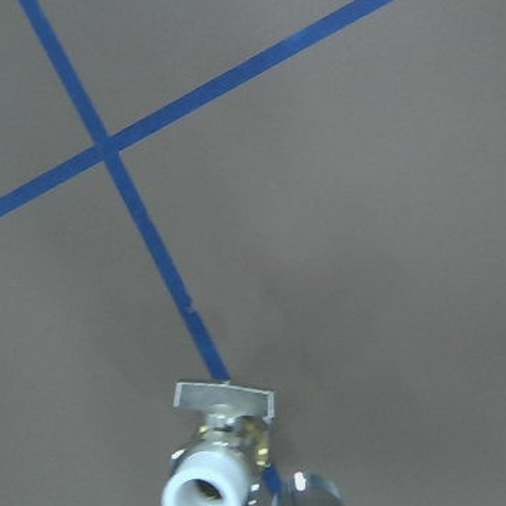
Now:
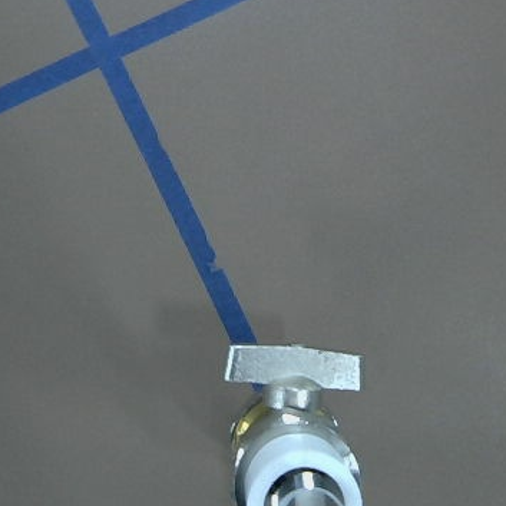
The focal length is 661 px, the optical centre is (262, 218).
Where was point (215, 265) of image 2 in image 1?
[192, 308]
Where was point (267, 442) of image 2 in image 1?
[191, 456]
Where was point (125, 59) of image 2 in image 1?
[121, 153]
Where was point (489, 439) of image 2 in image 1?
[407, 447]
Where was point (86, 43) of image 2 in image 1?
[93, 142]
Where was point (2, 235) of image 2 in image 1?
[42, 286]
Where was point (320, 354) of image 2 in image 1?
[243, 390]
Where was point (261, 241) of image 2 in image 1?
[225, 290]
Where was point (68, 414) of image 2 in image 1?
[92, 413]
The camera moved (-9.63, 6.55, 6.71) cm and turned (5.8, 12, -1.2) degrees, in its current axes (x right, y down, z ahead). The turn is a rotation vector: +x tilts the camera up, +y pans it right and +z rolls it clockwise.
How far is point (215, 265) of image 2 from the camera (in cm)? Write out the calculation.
Same point in image 1: (192, 308)
Lens distortion: small
Without the rotation = (192, 308) rotated by (-5.8, -12, 1.2) degrees = (41, 380)
Disparity in x = 41 - 215 = -174 px
Pixels from centre = 41 - 262 = -221 px
Depth = (focal length * move right - pixels from centre * move ahead) / disparity = (661 * (-9.63) - (-221) * 6.71) / (-174) = (-6365.43 - (-1482.91)) / (-174) = -4882.52 / (-174) = 28.1 cm
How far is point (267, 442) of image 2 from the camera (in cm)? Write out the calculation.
Same point in image 1: (191, 456)
Lens distortion: small
Without the rotation = (191, 456) rotated by (-5.8, -12, 1.2) degrees = (33, 546)
Disparity in x = 33 - 267 = -234 px
Pixels from centre = 33 - 262 = -229 px
Depth = (focal length * move right - pixels from centre * move ahead) / disparity = (661 * (-9.63) - (-229) * 6.71) / (-234) = (-6365.43 - (-1536.59)) / (-234) = -4828.84 / (-234) = 20.6 cm
